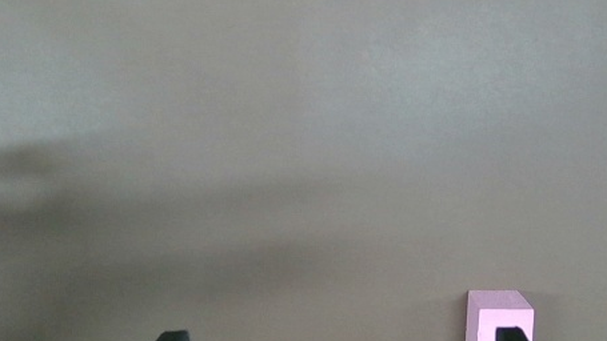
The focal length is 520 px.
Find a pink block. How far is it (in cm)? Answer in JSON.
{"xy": [492, 308], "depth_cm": 55.4}
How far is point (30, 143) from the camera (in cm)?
57.9
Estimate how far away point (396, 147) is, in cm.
59.1
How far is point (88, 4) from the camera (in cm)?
57.1
